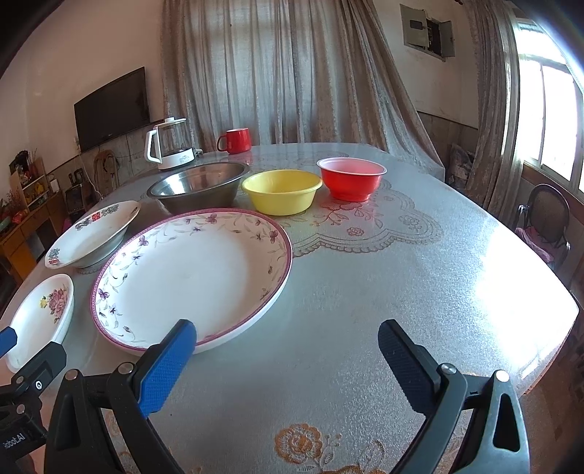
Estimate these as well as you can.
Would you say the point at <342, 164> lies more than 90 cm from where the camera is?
no
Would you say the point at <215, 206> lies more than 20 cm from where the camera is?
yes
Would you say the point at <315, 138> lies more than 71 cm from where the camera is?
yes
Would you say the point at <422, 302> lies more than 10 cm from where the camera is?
yes
